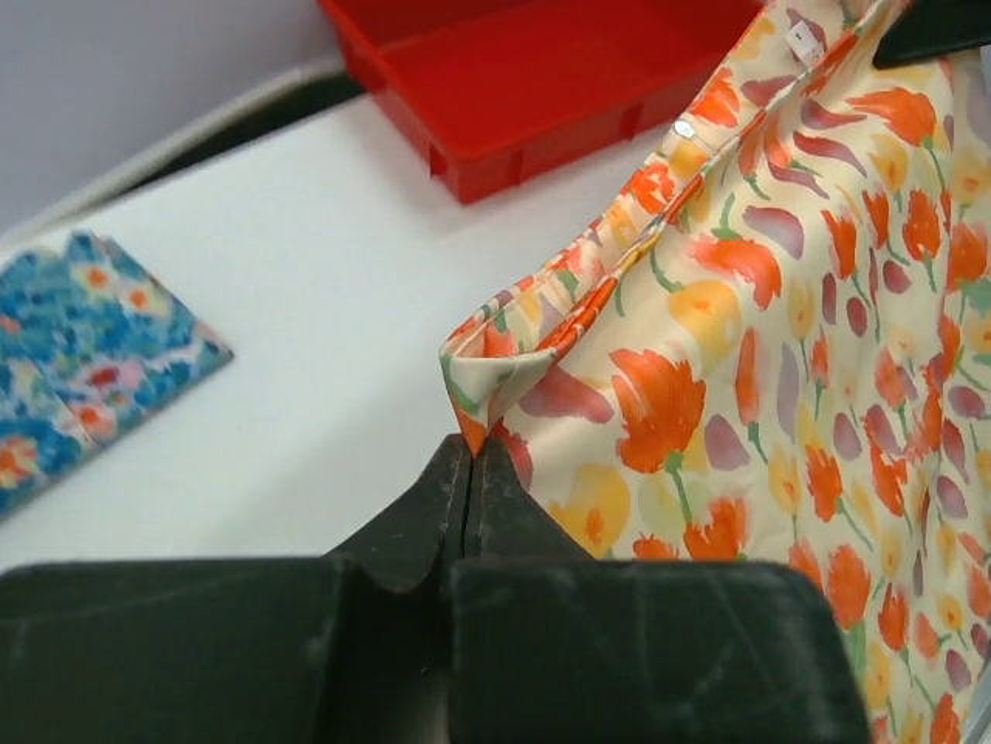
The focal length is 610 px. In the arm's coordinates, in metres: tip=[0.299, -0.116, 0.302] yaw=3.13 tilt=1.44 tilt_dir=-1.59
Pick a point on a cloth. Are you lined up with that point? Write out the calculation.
Cloth: pixel (745, 372)
Going straight down, the gripper lands at: (467, 637)
Error right in the image ≈ 0.098 m
Error up in the image ≈ 0.054 m
Image right, in the arm's axes = (cos(yaw), sin(yaw)) = (cos(3.13), sin(3.13)) = (-1.000, 0.012)
Image up, in the arm's axes = (-sin(yaw), cos(yaw)) = (-0.012, -1.000)
Move = error right * image right + error up * image up = 0.098 * (-1.000, 0.012) + 0.054 * (-0.012, -1.000) = (-0.099, -0.053) m
Target = tip + move = (0.299, -0.116) + (-0.099, -0.053) = (0.200, -0.169) m
Length of the move = sqrt((-0.099)^2 + (-0.053)^2) = 0.112 m
Lined up (within 0.02 m)? 0.112 >= 0.02, so no
